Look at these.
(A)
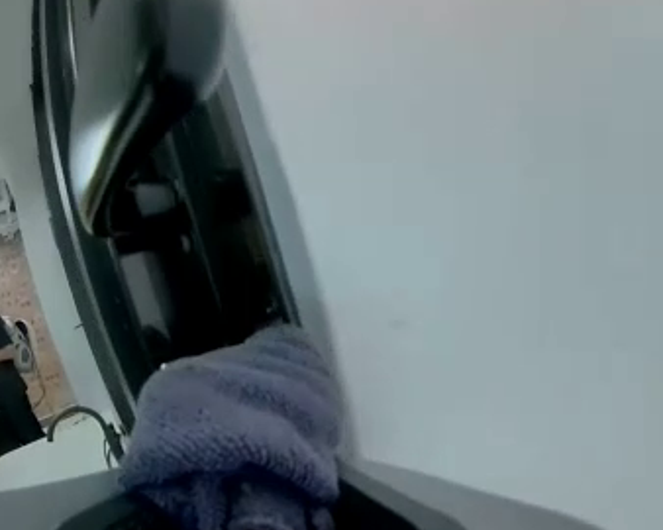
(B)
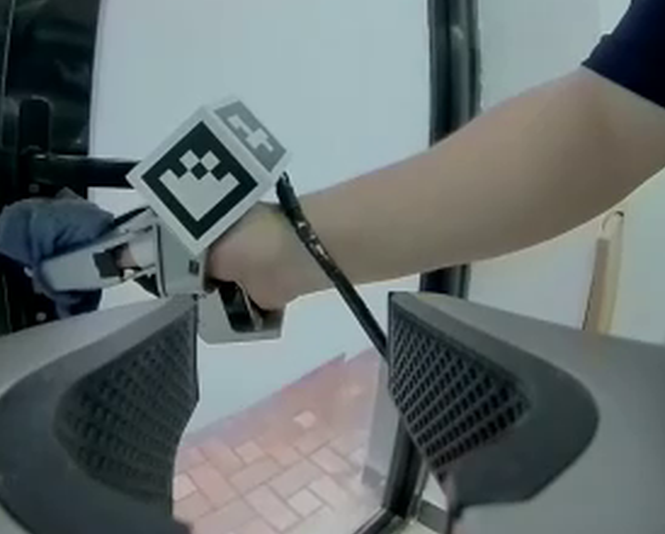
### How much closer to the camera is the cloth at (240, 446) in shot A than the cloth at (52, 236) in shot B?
6.6 in

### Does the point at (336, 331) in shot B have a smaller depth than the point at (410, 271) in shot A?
no

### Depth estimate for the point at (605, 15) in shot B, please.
22.4 in

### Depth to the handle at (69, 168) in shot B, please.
8.7 in

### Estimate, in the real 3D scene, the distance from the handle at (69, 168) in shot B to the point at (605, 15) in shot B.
37.9 in

